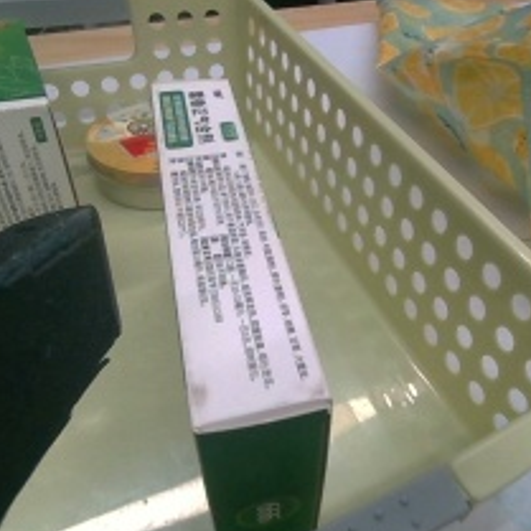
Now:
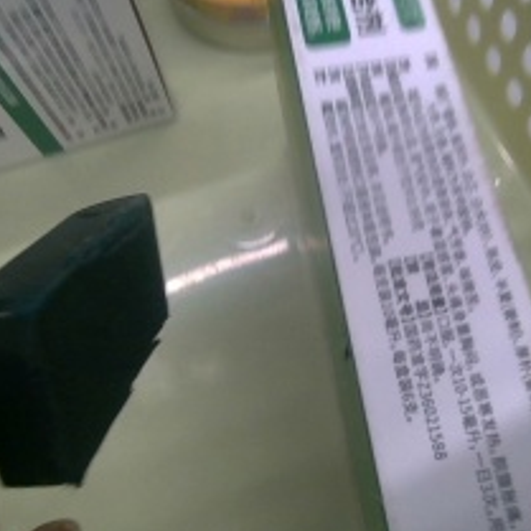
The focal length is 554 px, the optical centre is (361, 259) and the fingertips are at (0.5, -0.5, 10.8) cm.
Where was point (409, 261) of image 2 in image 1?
[213, 237]
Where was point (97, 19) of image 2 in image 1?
[38, 170]
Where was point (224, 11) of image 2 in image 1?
[135, 178]
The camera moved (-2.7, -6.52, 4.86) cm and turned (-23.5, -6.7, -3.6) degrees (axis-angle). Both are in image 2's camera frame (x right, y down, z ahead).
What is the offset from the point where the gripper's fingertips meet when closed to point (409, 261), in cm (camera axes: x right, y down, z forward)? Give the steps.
Same point in image 1: (213, 237)
Lens distortion: small
Without the rotation = (213, 237) rotated by (23.5, 6.7, 3.6) degrees = (278, -13)
Disparity in y = -13 - 261 = -274 px
Pixels from centre = -13 - 259 = -272 px
Depth = (focal length × move down - pixels from centre × move ahead) / disparity = (554 × (-6.52) - (-272) × 4.86) / (-274) = (-3612.08 - (-1321.92)) / (-274) = -2290.16 / (-274) = 8.4 cm
Right of the camera = (x - centre x) × depth / focal length = (409 - 361) × 8.4 / 554 = 0.7 cm
Down from the camera = (y - centre y) × depth / focal length = (261 - 259) × 8.4 / 554 = 0.0 cm
Offset = (right, down, depth) - fingertips = (0.7, 0.0, 8.4) - (0.5, -0.5, 10.8) = (0.2, 0.5, -2.4) cm
Between the fingers? yes
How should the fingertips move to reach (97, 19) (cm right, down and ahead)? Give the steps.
Same point in image 1: (38, 170)
Lens distortion: small
Without the rotation = (38, 170) rotated by (23.5, 6.7, 3.6) degrees = (88, -102)
Disparity in y = -102 - 19 = -121 px
Pixels from centre = -102 - 259 = -361 px
Depth = (focal length × move down - pixels from centre × move ahead) / disparity = (554 × (-6.52) - (-361) × 4.86) / (-121) = (-3612.08 - (-1754.46)) / (-121) = -1857.62 / (-121) = 15.4 cm
Right of the camera = (x - centre x) × depth / focal length = (97 - 361) × 15.4 / 554 = -7.3 cm
Down from the camera = (y - centre y) × depth / focal length = (19 - 259) × 15.4 / 554 = -6.7 cm
Offset = (right, down, depth) - fingertips = (-7.3, -6.7, 15.4) - (0.5, -0.5, 10.8) = (-7.8, -6.2, 4.6) cm
Between the fingers? no
